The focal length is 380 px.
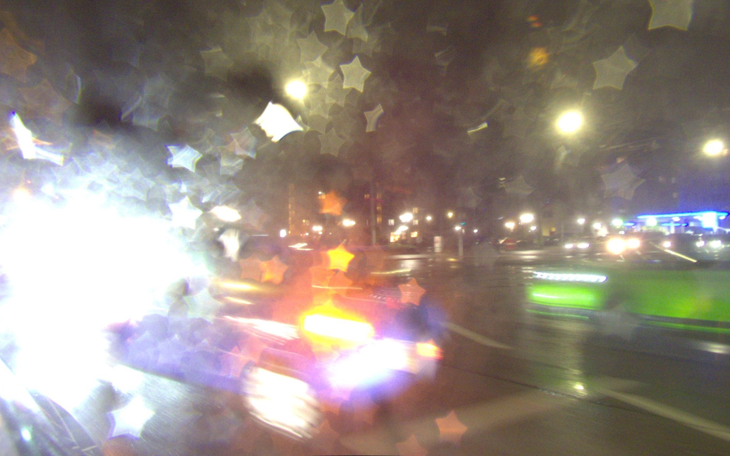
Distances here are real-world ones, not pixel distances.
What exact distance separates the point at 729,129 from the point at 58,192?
54489 millimetres

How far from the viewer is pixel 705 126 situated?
1683cm

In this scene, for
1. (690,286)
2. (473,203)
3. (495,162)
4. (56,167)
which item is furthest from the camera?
(473,203)

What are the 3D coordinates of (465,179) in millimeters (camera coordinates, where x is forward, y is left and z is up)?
(65788, -18484, 8012)

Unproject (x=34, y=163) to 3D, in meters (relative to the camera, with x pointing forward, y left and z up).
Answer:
(33.85, 29.02, 5.47)

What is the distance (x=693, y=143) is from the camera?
1552 inches

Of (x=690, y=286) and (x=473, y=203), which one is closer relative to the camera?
(x=690, y=286)

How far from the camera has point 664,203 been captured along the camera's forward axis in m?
69.3

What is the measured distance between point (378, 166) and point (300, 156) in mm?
40773

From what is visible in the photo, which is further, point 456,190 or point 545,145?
point 456,190

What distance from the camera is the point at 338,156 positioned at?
69.6 metres

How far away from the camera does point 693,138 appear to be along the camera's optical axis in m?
39.2

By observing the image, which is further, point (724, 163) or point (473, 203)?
point (724, 163)

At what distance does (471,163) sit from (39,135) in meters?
61.2

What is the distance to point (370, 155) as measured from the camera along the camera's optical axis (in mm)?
37646

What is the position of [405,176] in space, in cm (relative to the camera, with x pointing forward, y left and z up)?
(6671, -810, 860)

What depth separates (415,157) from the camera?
7560 cm

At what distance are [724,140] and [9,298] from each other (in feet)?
350

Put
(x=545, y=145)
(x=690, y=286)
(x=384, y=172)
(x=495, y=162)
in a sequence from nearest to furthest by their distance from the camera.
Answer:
(x=690, y=286)
(x=545, y=145)
(x=495, y=162)
(x=384, y=172)

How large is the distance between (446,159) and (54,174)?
56.1m

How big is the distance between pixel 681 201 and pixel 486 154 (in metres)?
40.3

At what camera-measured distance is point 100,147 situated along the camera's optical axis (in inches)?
1157

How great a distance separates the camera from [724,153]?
73717 mm
